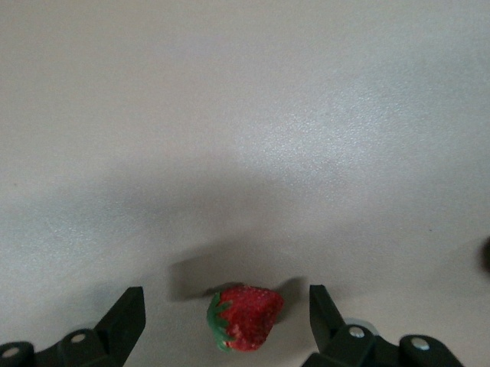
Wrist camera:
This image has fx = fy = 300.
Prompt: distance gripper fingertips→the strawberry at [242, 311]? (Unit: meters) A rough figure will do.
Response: 0.02 meters

